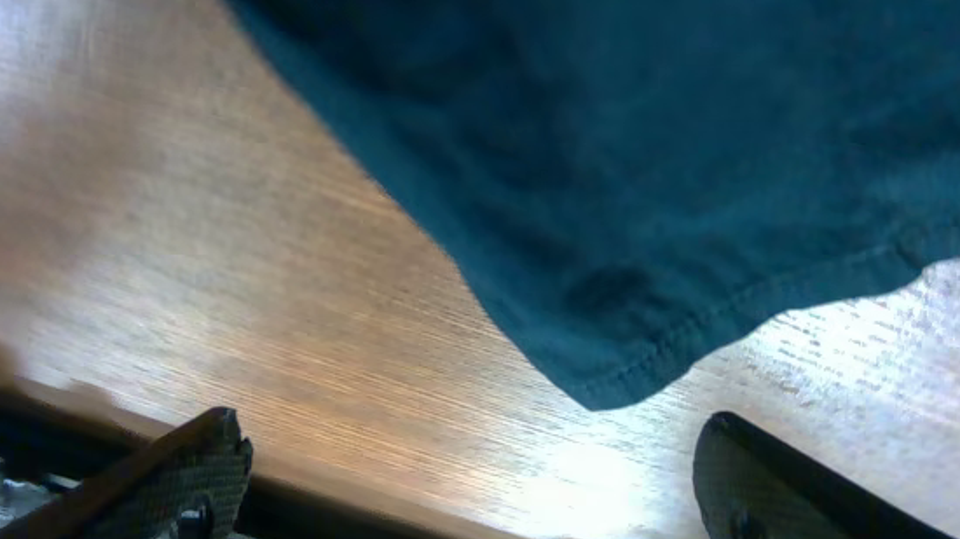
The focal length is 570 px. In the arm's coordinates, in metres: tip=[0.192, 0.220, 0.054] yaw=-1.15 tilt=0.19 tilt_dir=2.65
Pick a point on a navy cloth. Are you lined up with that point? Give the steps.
Navy cloth: pixel (686, 112)
Spot straight below the gripper: (501, 273)
Offset right in the image ≈ 0.038 m
Offset up in the image ≈ 0.038 m
Image right, in the arm's axes = (cos(yaw), sin(yaw)) = (cos(-1.15), sin(-1.15)) = (0.408, -0.913)
Image up, in the arm's axes = (-sin(yaw), cos(yaw)) = (0.913, 0.408)
Move = offset right * image right + offset up * image up = 0.038 * (0.408, -0.913) + 0.038 * (0.913, 0.408) = (0.050, -0.019) m
Goal = tip + move = (0.192, 0.220) + (0.050, -0.019) = (0.242, 0.201) m
Length of the move = sqrt(0.050^2 + (-0.019)^2) = 0.053 m
Lined up (within 0.02 m)? 0.053 >= 0.02, so no
